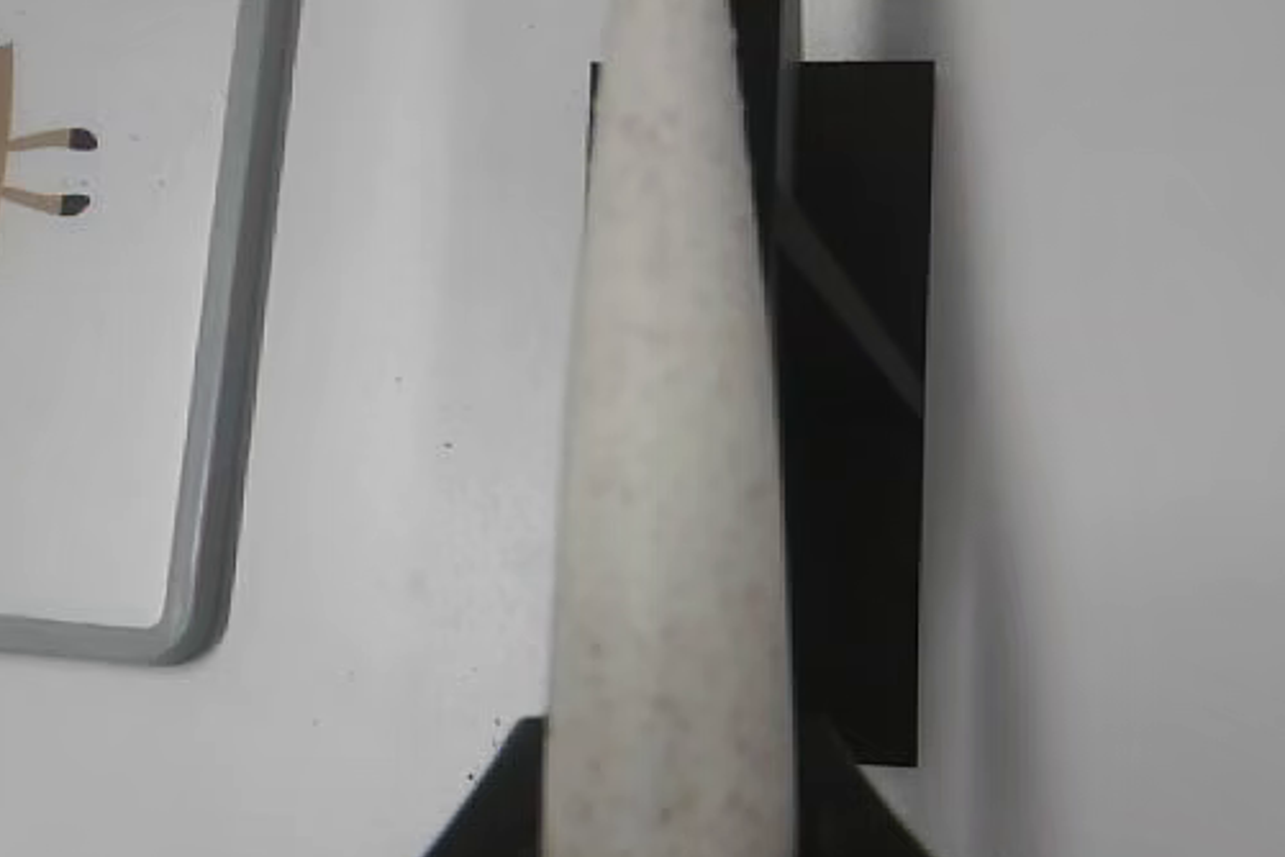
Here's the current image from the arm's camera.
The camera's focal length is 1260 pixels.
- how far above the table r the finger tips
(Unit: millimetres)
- 160 mm
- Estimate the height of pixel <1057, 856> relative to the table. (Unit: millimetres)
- 0 mm
